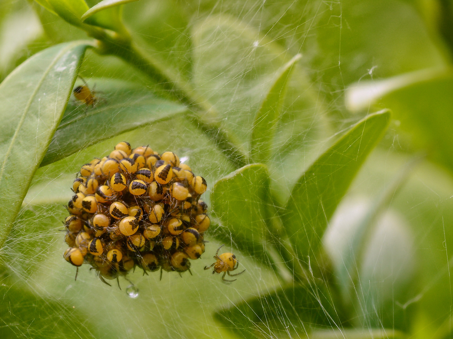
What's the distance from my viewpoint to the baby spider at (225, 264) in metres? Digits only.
0.036
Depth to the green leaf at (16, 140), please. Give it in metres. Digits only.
0.034
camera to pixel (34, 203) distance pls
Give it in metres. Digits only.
0.038
